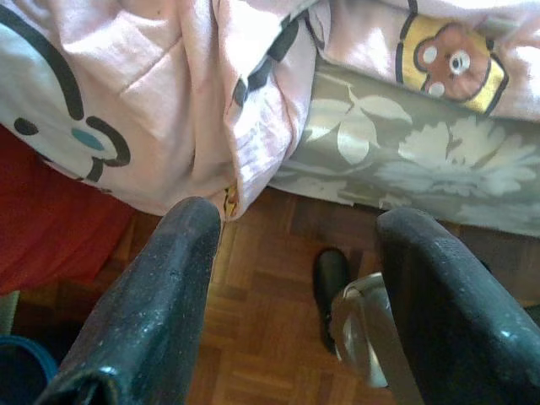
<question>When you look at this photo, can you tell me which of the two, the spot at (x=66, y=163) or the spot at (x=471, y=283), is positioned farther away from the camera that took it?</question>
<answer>The spot at (x=66, y=163)</answer>
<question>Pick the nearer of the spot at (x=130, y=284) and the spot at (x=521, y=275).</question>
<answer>The spot at (x=130, y=284)</answer>
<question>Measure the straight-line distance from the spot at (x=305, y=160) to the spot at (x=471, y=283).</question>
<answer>Approximately 24.6 cm</answer>
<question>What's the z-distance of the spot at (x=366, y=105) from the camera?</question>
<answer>Approximately 23.8 cm</answer>
